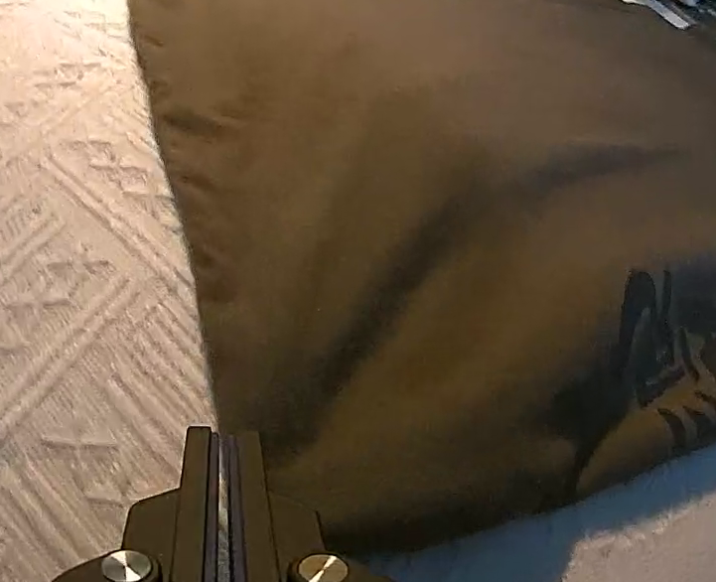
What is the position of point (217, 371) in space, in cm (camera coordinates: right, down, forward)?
(-3.3, 2.0, 14.4)

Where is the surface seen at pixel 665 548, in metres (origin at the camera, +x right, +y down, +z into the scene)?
(0.091, 0.070, 0.146)

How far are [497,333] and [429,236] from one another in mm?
38

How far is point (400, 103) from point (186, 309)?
0.442ft

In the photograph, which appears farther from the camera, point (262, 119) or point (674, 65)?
point (674, 65)

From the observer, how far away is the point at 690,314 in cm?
20.0

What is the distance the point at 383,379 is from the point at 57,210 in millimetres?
106

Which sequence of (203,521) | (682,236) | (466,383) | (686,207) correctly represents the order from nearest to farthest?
(203,521), (466,383), (682,236), (686,207)

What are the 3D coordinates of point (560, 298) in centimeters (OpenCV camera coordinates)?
(6.2, 0.2, 17.8)

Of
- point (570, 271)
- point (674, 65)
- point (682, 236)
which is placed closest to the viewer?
point (570, 271)

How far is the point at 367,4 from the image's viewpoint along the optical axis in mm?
308

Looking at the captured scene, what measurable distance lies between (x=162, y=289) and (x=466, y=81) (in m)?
0.19

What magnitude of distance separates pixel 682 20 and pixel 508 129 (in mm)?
464

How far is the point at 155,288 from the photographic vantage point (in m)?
0.15

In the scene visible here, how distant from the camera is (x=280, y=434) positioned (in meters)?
0.14

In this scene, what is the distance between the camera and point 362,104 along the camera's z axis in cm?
23.4

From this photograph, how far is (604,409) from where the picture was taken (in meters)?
0.16

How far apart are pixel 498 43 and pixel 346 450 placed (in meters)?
0.27

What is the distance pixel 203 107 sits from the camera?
0.678 ft

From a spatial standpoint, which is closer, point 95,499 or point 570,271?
point 95,499

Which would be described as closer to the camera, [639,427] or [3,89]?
[639,427]

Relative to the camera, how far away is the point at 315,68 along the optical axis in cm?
24.4

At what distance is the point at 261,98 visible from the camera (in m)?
0.22
